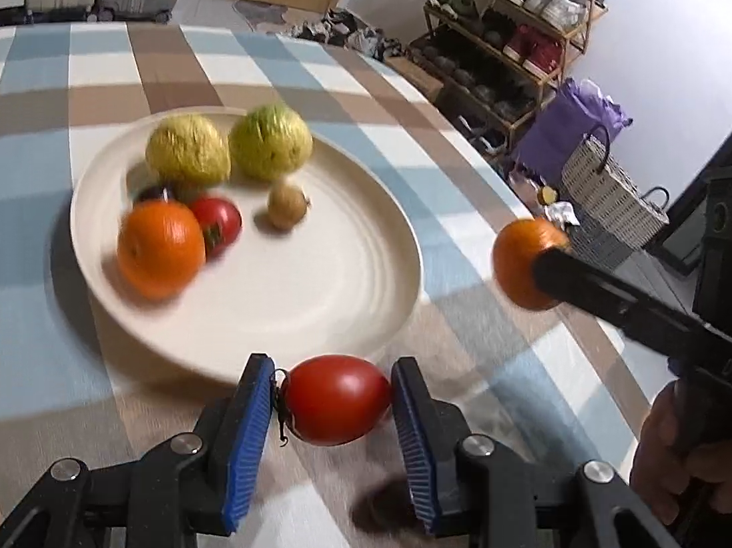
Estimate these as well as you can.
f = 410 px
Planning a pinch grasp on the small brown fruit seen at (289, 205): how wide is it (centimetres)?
Around 2.3 centimetres across.
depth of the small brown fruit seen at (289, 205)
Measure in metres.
I'd say 0.233 metres.
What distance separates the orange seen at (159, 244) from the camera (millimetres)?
The camera is 162 millimetres from the orange seen at (159, 244).
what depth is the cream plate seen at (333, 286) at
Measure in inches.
Maybe 9.3 inches.
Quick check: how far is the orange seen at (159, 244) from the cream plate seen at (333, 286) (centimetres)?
Approximately 10.6 centimetres.
